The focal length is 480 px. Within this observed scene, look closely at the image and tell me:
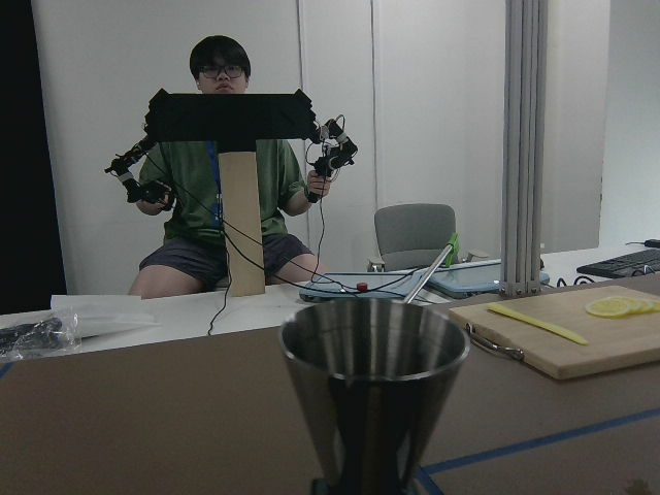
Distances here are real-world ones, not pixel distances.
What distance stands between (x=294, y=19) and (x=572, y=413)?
100.15 inches

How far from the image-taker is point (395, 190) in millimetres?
2858

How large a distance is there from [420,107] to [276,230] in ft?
4.976

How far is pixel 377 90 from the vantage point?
2733 millimetres

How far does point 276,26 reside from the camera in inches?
99.47

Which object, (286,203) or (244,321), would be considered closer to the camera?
(244,321)

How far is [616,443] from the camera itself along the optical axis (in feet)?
1.317

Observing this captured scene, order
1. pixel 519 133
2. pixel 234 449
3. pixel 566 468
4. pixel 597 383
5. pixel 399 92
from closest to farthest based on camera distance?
pixel 566 468 → pixel 234 449 → pixel 597 383 → pixel 519 133 → pixel 399 92

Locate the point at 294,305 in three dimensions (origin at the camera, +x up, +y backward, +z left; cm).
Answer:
(-14.1, -122.0, 9.2)

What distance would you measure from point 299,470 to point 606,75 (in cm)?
265.1

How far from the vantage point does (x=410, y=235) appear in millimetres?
2528

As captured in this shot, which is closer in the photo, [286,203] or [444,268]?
[444,268]

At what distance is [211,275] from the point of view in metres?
1.595

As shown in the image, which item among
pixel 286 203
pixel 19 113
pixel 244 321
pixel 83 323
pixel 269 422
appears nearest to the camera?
pixel 269 422

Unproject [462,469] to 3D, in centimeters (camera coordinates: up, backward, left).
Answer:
(-17.4, -37.9, -10.4)

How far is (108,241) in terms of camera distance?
242.1 centimetres

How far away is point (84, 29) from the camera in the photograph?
225.8cm

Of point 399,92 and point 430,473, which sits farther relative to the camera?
point 399,92

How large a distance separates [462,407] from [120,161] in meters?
1.240

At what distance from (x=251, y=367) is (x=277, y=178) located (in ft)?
4.283

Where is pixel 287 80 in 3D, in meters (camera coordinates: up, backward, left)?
(0.913, -2.584, 0.233)

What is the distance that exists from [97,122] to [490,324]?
7.445ft

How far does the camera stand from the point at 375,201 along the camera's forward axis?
9.294 feet
